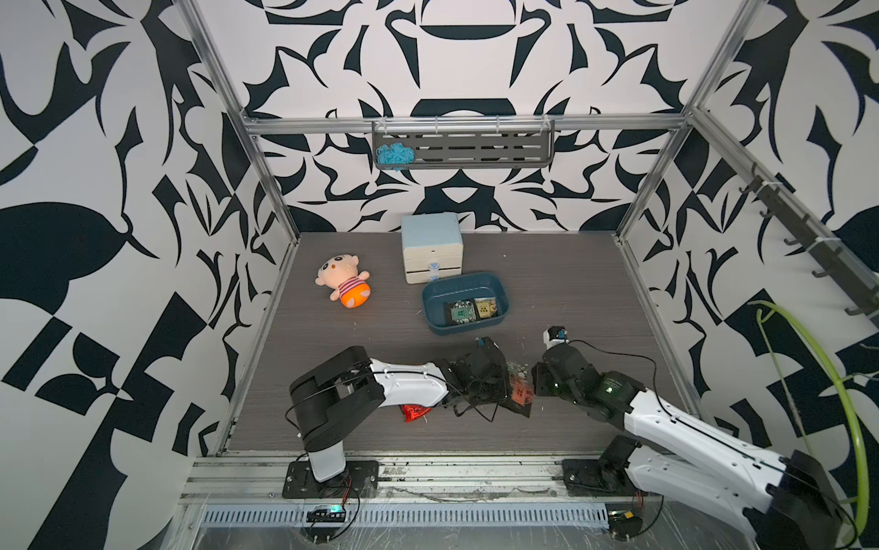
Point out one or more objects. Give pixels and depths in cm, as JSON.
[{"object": "teal plastic storage box", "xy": [472, 299], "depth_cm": 104.2}, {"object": "green hose", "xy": [756, 305], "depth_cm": 73.5}, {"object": "pink plush doll", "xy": [341, 273], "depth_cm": 102.0}, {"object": "blue scrunchie bundle", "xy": [398, 152], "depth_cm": 92.5}, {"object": "white blue drawer cabinet", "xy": [433, 243], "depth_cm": 98.6}, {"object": "black hook rail", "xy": [783, 205], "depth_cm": 65.2}]
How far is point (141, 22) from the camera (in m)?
0.643
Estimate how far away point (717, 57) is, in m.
0.811
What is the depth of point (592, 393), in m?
0.589
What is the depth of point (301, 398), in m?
0.477
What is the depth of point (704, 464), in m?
0.479
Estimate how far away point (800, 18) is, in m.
0.657
